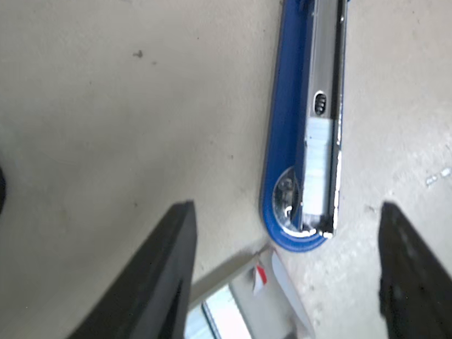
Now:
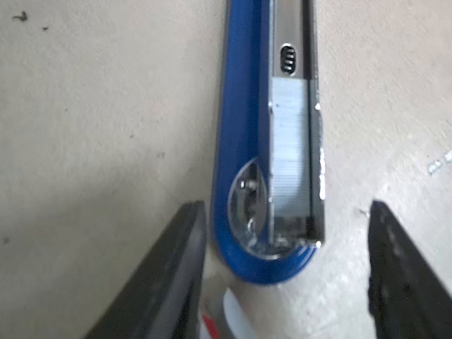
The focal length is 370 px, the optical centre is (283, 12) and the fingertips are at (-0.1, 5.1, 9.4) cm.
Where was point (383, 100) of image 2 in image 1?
[395, 126]
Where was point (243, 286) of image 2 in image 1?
[282, 251]
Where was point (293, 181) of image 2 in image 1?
[318, 190]
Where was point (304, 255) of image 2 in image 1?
[323, 237]
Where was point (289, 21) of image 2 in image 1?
[323, 73]
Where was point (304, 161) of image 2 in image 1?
[327, 178]
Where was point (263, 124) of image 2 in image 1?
[299, 146]
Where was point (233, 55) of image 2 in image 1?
[280, 88]
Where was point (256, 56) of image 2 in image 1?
[300, 92]
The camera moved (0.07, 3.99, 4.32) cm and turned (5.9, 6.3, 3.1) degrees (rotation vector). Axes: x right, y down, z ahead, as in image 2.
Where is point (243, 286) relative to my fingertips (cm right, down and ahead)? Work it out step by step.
Same point in image 1: (282, 251)
Lens distortion: small, but non-square pixels can throw off triangulation
Estimated depth ≈ 11.6 cm
Right of the camera ≈ -1.2 cm
Down from the camera ≈ 8.1 cm
From the fingertips = (right, down, depth) − fingertips = (-1.2, 8.1, 11.6) − (-0.1, 5.1, 9.4) = (-1.1, 3.0, 2.2) cm
If I closed now, would that point be between the fingertips? no
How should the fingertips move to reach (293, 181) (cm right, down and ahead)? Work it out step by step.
Same point in image 1: (318, 190)
Lens distortion: small, but non-square pixels can throw off triangulation
Estimated depth ≈ 10.5 cm
Right of the camera ≈ 0.3 cm
Down from the camera ≈ 4.5 cm
From the fingertips = (right, down, depth) − fingertips = (0.3, 4.5, 10.5) − (-0.1, 5.1, 9.4) = (0.4, -0.6, 1.1) cm
If I closed now, would that point be between the fingertips? maybe
